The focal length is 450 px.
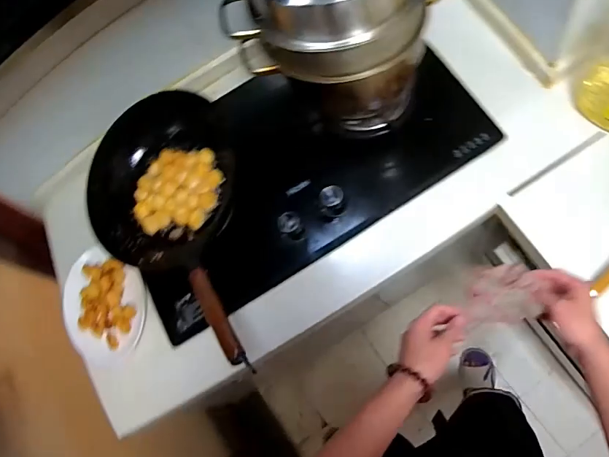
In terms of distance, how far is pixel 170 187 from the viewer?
82.9 centimetres

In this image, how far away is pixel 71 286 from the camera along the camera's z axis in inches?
36.98

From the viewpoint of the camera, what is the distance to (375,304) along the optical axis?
4.560 ft

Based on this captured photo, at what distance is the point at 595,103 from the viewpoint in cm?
72.0

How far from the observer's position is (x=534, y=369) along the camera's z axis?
1347 millimetres

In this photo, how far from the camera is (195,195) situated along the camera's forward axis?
0.822 m

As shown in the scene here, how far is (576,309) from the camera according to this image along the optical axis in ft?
1.559

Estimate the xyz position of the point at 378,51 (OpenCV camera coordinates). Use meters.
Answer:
(0.101, -0.258, 0.616)

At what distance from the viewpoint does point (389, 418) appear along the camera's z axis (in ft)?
1.570

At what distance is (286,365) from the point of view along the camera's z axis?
1454 mm
